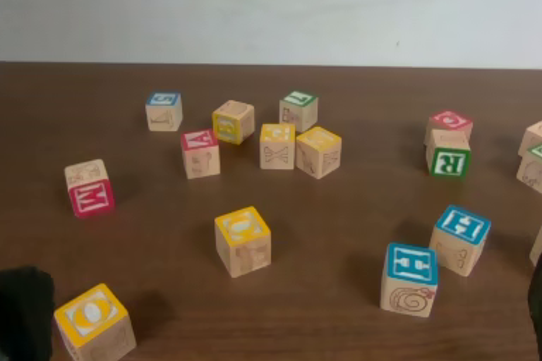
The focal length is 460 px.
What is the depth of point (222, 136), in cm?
45.5
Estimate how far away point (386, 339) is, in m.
0.272
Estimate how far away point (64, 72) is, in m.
0.602
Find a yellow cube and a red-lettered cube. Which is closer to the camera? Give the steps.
Yellow cube: at (235, 116), depth ≈ 44.1 cm
Red-lettered cube: at (89, 189), depth ≈ 35.4 cm
Compare the depths: 35.4 < 44.1
Closer to the camera: red-lettered cube
